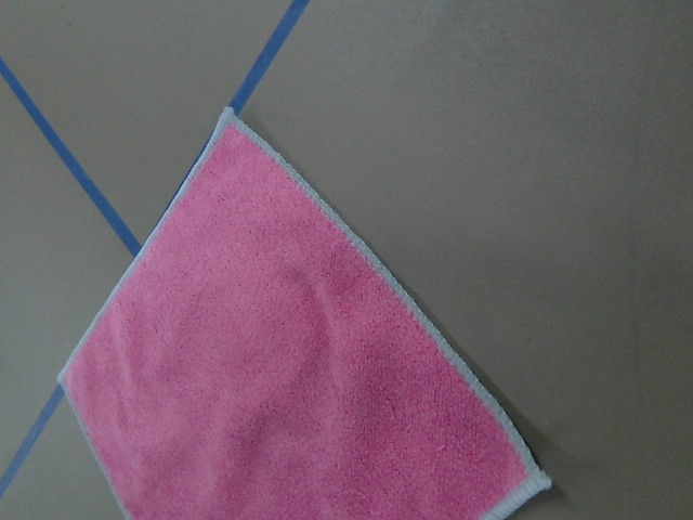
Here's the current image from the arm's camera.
From the camera, how far is the whole towel located at <291, 358>, in cm? I'd estimate 26.0 centimeters.
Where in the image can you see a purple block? I don't see any purple block in this image.
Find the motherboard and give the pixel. I don't see any motherboard in this image.
